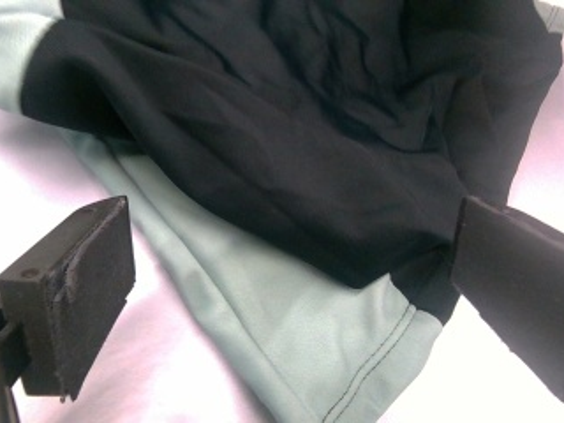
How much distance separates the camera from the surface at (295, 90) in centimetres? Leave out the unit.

15.0

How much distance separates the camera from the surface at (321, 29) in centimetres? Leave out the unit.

17.9

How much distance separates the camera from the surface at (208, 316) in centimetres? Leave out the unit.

12.4

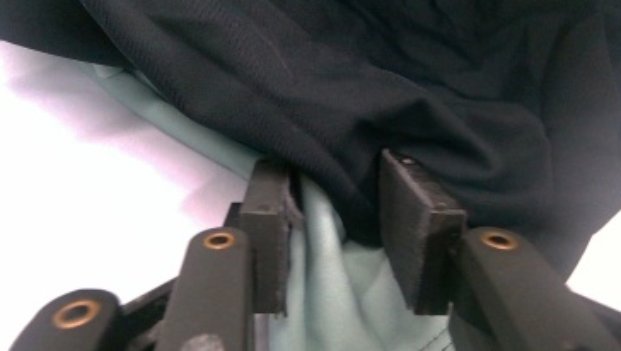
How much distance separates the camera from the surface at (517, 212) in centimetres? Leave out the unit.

10.1

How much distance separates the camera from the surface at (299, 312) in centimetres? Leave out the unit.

8.4

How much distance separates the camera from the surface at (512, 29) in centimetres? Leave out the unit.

14.5

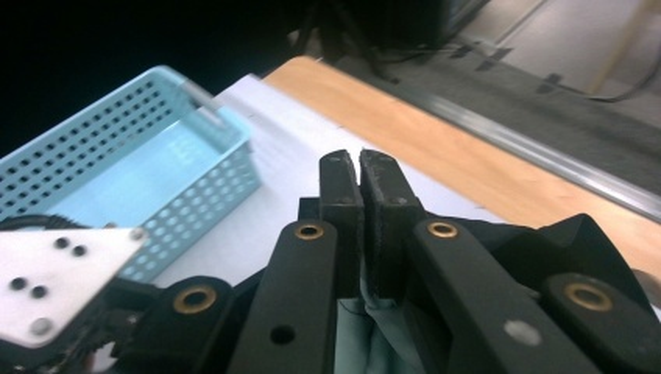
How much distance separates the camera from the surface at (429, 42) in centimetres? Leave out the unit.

154.6

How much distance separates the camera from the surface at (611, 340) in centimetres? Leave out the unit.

4.9

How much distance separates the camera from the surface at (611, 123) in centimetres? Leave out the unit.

125.6

